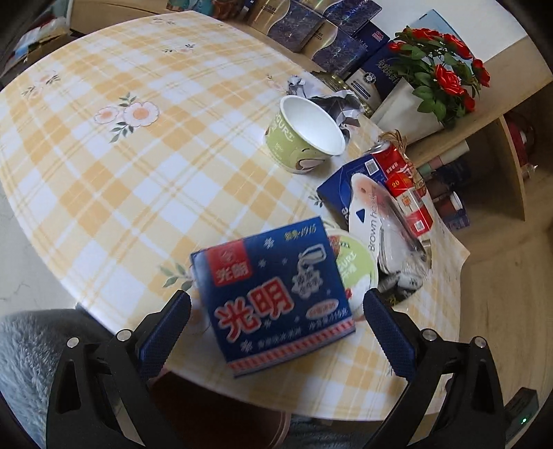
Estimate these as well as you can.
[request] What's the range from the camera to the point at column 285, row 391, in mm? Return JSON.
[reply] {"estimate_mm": 143}
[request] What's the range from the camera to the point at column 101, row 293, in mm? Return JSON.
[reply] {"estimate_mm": 103}
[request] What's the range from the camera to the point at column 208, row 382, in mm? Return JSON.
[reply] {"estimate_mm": 119}
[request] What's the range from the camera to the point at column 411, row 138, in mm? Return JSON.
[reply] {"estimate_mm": 457}
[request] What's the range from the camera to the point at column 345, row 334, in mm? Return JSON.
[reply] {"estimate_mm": 117}
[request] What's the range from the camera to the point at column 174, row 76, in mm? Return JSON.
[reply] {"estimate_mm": 195}
